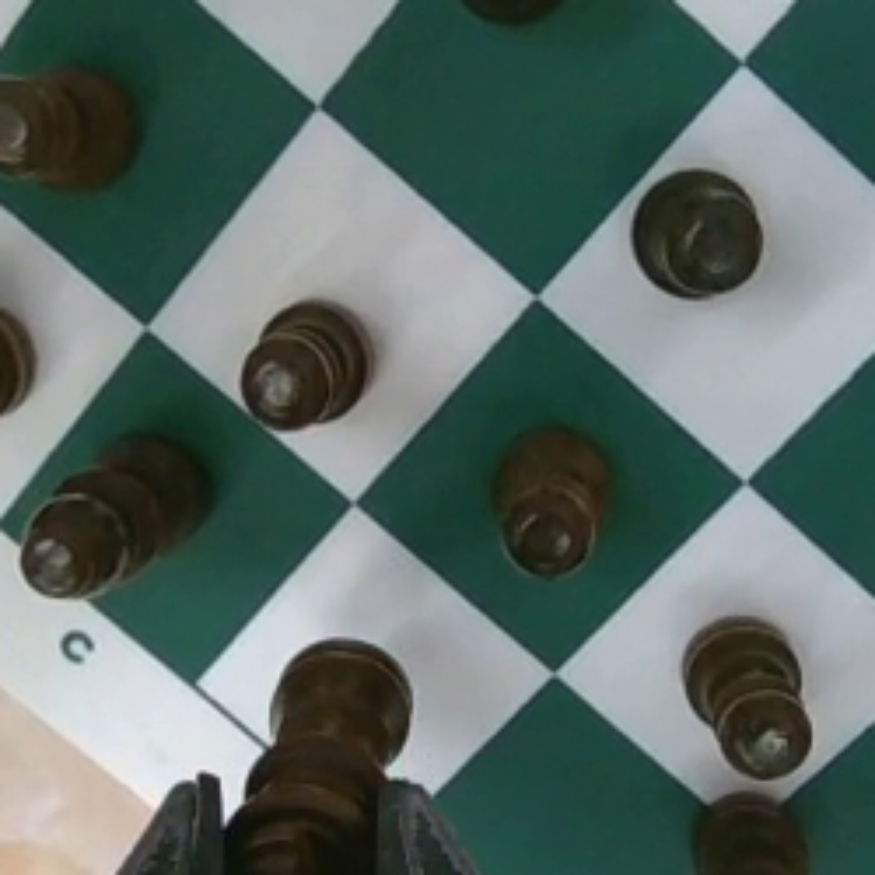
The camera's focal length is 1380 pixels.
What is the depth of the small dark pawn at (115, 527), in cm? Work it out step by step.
Actual span ≈ 1.4 cm
Edges: (74, 472), (146, 567)
Span in pixels = sqrt((146 - 74)^2 + (567 - 472)^2) = 119 px
Depth = focal length * actual span / span in pixels = 1380 * 1.4 / 119 = 16.2 cm
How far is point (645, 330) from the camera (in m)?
0.177
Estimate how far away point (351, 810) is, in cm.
13.9
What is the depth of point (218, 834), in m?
0.125
